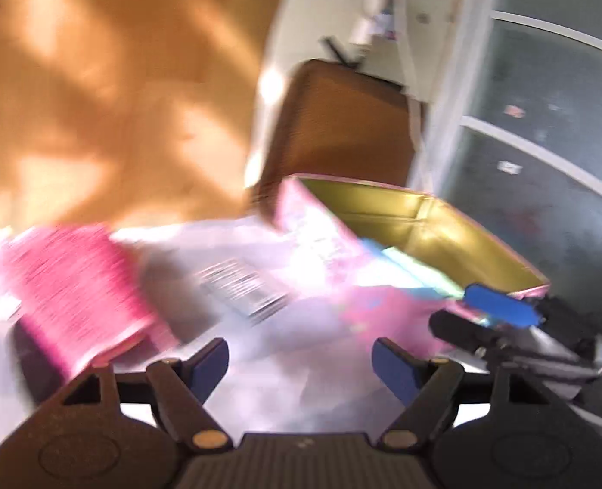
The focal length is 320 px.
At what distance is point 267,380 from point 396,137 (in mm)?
542

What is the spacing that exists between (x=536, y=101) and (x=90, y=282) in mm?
726

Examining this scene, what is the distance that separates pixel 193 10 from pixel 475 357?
18.72 inches

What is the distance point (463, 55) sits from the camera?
550 millimetres

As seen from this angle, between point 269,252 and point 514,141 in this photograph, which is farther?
point 514,141

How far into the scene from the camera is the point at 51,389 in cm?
15.1

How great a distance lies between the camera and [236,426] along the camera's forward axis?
18.3cm

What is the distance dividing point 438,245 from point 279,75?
40.2 cm

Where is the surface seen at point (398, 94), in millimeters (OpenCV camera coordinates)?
(188, -294, 558)

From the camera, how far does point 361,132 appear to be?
555mm

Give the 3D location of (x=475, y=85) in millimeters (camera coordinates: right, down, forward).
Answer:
(369, -351, 556)

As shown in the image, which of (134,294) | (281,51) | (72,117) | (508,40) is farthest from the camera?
(508,40)

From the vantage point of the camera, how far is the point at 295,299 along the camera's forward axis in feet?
1.05

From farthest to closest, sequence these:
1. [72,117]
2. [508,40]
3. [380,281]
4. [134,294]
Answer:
[508,40], [72,117], [380,281], [134,294]

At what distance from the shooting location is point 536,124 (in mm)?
461

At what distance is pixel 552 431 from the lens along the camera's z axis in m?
0.05

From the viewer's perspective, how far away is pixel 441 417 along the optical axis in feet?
0.21

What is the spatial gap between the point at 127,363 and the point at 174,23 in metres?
0.40

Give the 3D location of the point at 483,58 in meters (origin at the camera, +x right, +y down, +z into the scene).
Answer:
(0.385, -0.410, 0.523)

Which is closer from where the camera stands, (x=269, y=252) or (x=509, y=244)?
(x=269, y=252)

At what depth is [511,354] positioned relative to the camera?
12.7 cm

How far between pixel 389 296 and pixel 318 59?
0.40 metres

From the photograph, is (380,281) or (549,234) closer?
(380,281)
